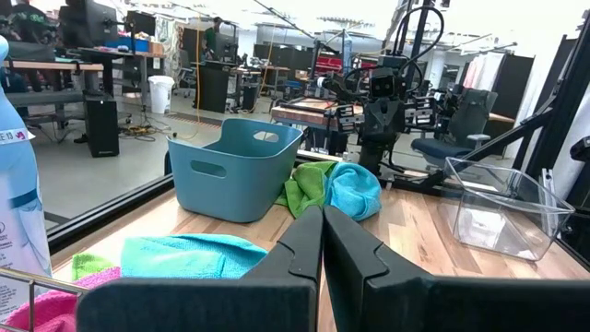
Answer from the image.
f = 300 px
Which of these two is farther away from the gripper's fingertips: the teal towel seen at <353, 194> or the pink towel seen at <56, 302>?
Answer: The teal towel
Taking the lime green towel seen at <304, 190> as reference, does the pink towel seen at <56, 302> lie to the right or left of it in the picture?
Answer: Left
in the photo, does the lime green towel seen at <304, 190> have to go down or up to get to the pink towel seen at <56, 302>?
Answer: Down
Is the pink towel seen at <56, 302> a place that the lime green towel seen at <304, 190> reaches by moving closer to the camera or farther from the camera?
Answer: Closer
